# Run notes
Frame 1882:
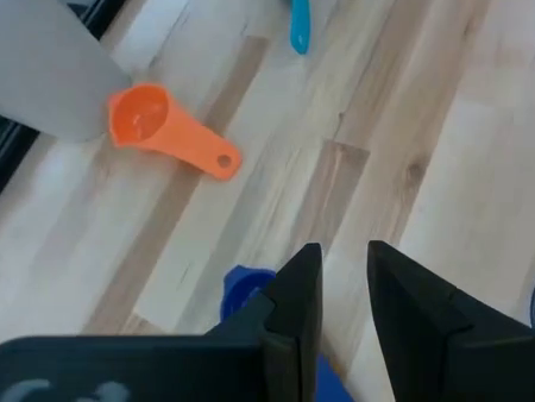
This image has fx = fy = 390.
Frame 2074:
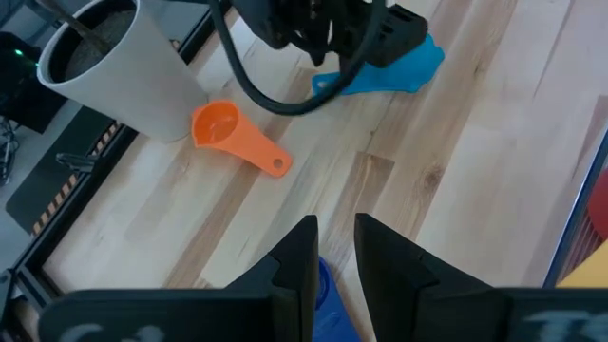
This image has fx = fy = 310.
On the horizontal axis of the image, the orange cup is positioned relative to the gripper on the left.
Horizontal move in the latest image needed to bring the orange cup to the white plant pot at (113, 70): left.
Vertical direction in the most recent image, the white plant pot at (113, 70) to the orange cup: down.
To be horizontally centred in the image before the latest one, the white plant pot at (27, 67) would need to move right.
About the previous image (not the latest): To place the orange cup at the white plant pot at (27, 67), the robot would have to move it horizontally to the left in the image.
